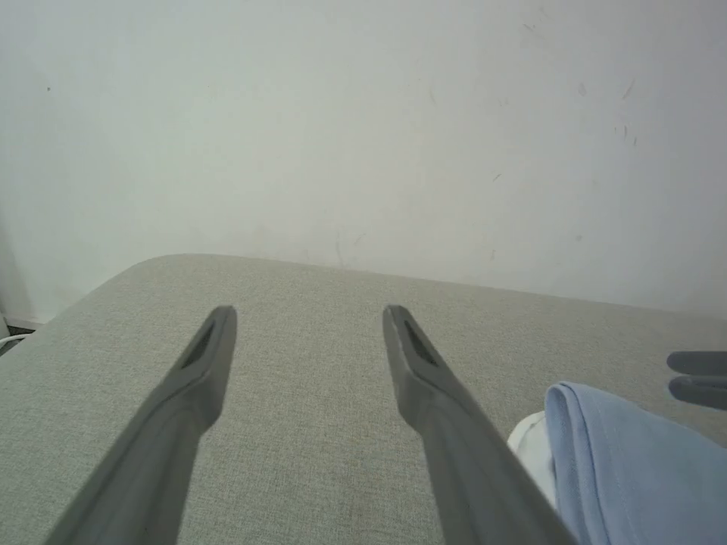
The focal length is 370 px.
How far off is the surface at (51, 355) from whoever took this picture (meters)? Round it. Around 0.31 m
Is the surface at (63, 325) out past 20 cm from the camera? Yes
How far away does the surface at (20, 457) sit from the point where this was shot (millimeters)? Around 227 mm
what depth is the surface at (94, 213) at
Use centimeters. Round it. Around 68 cm
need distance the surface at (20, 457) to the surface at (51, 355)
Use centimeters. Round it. Around 12 cm
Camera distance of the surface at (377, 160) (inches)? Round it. Around 24 in
